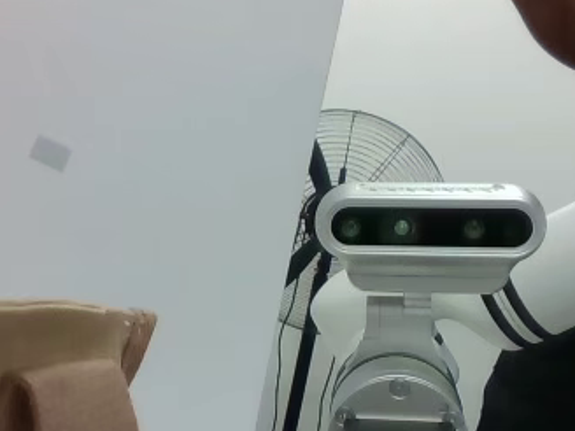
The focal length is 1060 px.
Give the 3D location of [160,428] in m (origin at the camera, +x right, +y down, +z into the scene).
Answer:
(-0.105, 0.176, 0.869)

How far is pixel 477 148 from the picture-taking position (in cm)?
231.9

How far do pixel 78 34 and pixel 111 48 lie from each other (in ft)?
0.095

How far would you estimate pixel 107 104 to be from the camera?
86.6 centimetres

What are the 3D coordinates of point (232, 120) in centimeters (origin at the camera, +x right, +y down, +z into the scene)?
(-4.5, -7.7, 86.5)

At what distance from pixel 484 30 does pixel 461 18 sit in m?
0.054

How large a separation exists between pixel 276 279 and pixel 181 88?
0.564 feet

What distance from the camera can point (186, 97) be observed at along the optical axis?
86.5 cm

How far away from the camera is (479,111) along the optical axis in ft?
7.593

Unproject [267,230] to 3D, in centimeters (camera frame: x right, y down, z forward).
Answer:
(-1.6, 1.2, 86.8)

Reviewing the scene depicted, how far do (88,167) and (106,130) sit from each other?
0.109ft

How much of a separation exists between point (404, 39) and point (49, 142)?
5.043 feet

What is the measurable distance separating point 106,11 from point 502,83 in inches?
61.77

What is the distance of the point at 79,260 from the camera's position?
870 millimetres

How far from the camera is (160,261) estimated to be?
0.869 meters

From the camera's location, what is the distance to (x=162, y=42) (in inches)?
33.98

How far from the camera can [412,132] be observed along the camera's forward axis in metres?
2.312

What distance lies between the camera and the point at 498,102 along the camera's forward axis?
2.313 m
